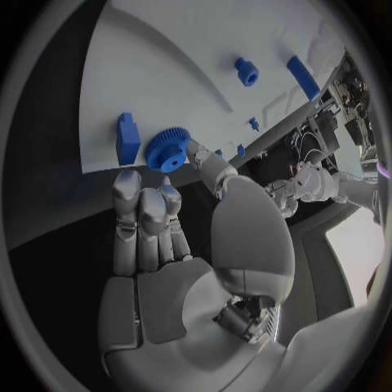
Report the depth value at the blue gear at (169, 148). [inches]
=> ~4.5 inches
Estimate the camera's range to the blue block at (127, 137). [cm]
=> ~5.8 centimeters
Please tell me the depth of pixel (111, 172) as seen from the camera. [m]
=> ~0.118 meters
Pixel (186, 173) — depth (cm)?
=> ~28.8 centimeters
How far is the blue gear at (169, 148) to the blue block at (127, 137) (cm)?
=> ~5.8 centimeters
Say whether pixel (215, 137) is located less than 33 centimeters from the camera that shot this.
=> Yes
